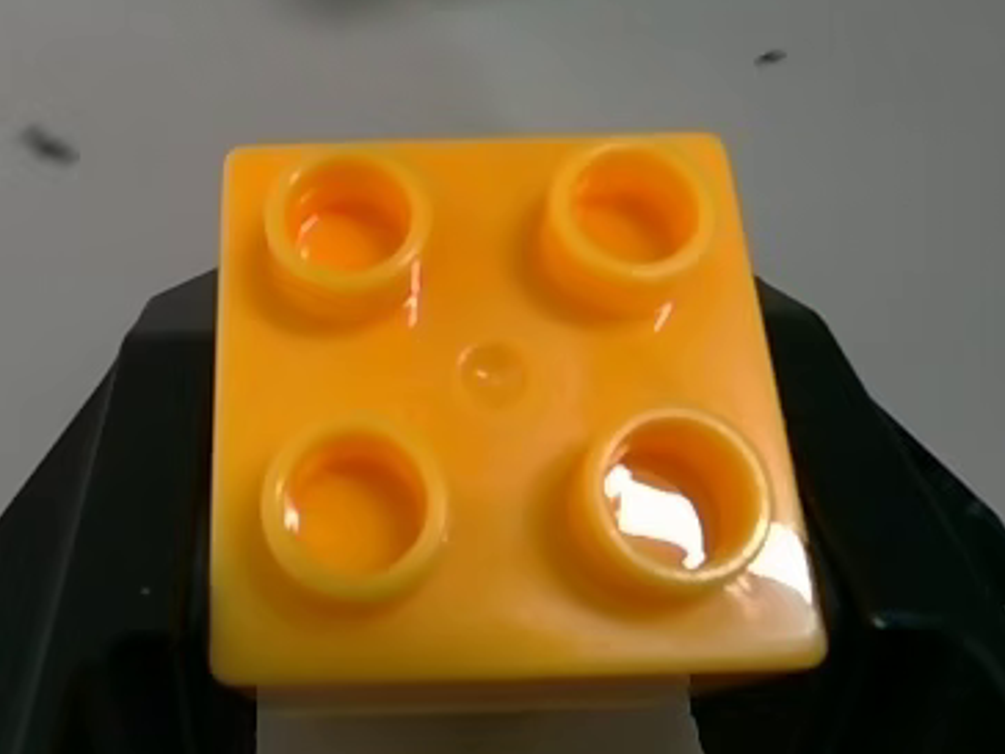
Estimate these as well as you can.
> narrower than 15mm, the orange-yellow cube?
No
> What is the depth value of the orange-yellow cube (mm)?
65mm
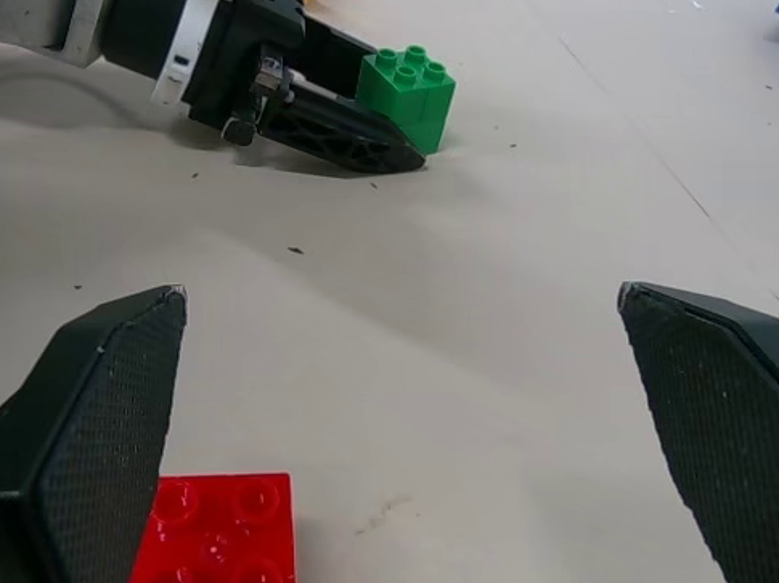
> narrower than 20mm, the green cube?
No
> What is the depth value of the green cube (mm)?
264mm
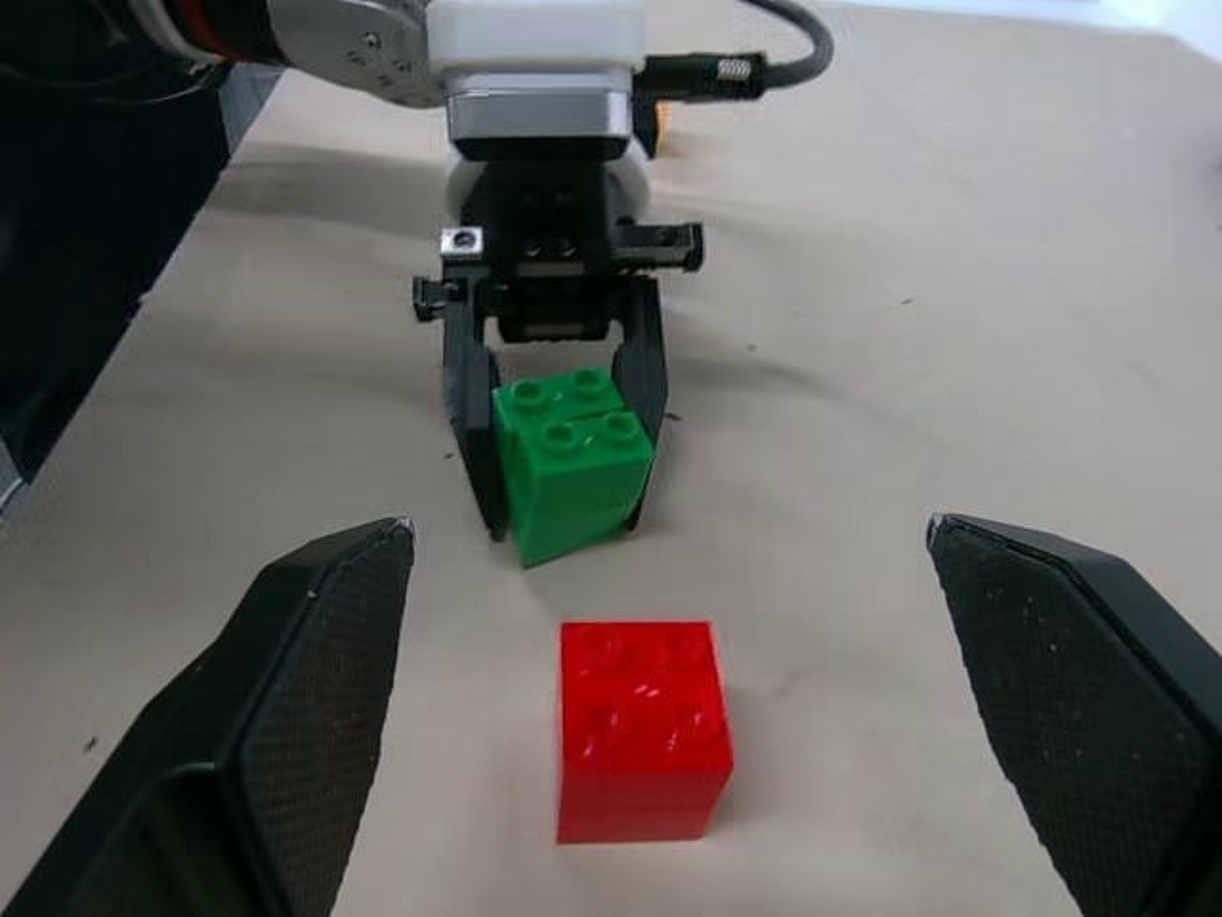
> narrower than 50mm, the red cube at (x=646, y=755)?
Yes
> What is the depth value of the green cube at (x=575, y=449) (mm)?
181mm
